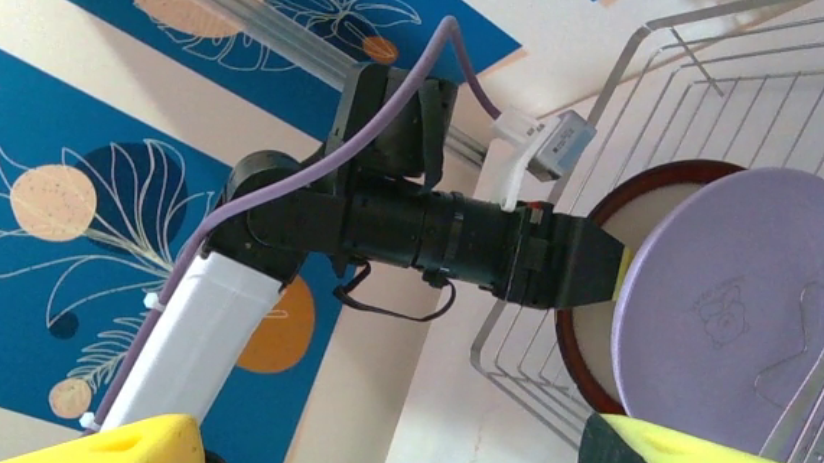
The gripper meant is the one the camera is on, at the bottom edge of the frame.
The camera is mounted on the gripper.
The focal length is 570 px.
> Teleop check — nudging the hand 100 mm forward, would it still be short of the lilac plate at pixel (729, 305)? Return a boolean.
True
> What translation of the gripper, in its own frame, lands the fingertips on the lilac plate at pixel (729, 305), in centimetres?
The TCP reaches the lilac plate at pixel (729, 305) after a tool-frame translation of 20.1 cm right, 11.3 cm down and 21.4 cm forward.
